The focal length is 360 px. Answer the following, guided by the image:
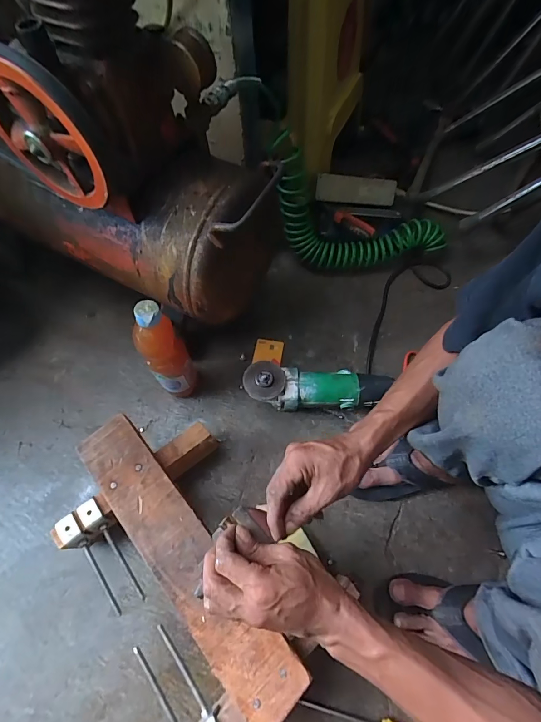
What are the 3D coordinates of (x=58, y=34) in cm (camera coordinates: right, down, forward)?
(-19.8, -30.6, 33.4)

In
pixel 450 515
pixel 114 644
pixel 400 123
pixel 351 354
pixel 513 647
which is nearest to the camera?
pixel 513 647

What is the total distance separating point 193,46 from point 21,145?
0.215 metres

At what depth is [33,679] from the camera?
0.480 meters

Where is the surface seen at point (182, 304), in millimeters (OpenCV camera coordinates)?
(-130, -84, 526)

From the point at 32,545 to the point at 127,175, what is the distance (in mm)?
553

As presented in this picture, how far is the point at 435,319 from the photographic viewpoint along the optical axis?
0.756m

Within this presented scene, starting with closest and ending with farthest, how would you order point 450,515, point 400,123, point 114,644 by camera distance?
point 114,644, point 450,515, point 400,123

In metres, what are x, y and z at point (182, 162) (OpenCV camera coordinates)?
(-0.113, -0.256, 0.461)

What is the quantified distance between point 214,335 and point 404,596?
1.682ft

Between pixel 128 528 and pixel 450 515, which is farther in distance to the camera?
pixel 450 515

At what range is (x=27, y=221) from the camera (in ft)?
1.850

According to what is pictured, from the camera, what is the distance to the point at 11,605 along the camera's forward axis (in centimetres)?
51.7

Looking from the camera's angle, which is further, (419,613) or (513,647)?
(419,613)

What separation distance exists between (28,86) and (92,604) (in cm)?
63.1

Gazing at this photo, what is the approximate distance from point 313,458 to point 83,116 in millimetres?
428

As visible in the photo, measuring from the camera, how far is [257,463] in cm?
61.0

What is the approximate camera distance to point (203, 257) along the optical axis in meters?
0.453

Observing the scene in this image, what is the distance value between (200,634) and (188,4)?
2.564 feet

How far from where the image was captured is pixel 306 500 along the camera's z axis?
0.383m

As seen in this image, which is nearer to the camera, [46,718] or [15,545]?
[46,718]

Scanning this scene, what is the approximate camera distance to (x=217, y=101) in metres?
0.432

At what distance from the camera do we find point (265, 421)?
639 millimetres
